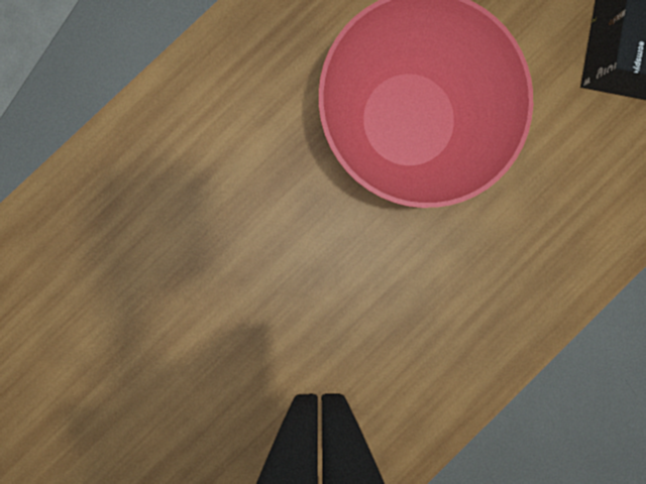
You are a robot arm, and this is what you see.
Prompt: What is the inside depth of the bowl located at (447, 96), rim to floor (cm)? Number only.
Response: 3.3

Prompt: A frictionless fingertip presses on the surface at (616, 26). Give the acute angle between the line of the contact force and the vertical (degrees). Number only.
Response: 90

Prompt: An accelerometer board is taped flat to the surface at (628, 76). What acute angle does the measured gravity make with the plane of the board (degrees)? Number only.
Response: 1

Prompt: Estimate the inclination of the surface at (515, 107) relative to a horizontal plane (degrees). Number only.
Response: 62

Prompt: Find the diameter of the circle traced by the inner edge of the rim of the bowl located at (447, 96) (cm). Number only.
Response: 9.5

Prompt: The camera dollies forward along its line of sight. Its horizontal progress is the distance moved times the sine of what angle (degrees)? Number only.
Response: 3

